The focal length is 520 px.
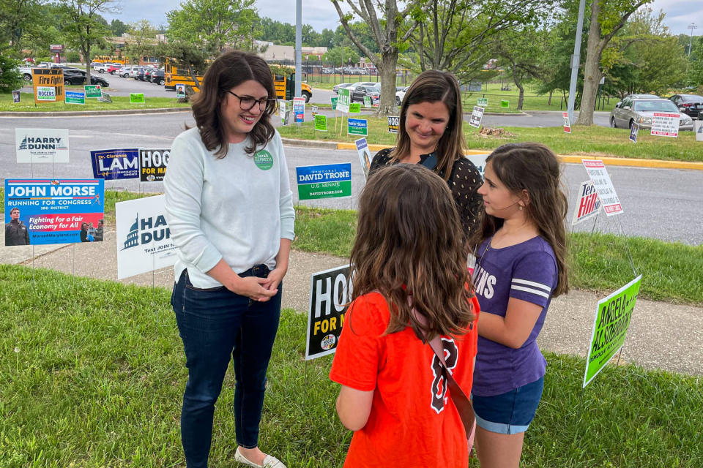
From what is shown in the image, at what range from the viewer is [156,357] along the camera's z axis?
11.2 ft

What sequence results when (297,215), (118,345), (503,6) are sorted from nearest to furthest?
(118,345)
(297,215)
(503,6)

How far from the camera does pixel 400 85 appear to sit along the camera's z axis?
59438 mm

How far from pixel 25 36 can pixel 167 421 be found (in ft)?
140

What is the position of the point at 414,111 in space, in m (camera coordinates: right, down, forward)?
(0.30, -0.58, 2.43)

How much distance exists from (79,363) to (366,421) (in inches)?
102

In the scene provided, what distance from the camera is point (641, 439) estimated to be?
2.73 m

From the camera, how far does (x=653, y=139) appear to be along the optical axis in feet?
54.0

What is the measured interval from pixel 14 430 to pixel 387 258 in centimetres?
243

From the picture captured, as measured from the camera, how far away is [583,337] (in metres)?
4.07

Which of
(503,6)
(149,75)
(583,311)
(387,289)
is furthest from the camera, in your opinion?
(149,75)

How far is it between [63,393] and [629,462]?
3125 mm

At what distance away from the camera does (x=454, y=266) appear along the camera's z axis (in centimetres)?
145

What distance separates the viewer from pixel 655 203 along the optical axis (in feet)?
29.3

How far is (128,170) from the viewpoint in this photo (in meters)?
4.93

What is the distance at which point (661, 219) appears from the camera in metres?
7.88

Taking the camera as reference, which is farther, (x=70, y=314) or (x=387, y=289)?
(x=70, y=314)

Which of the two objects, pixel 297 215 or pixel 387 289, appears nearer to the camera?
pixel 387 289

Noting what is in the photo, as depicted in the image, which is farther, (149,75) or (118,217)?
(149,75)

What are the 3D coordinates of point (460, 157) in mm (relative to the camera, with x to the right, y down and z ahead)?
(525, -367, 2479)

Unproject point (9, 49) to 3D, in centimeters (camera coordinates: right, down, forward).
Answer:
(-2021, -1094, 3059)

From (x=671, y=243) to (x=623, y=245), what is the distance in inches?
37.0

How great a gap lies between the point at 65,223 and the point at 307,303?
2.15 m
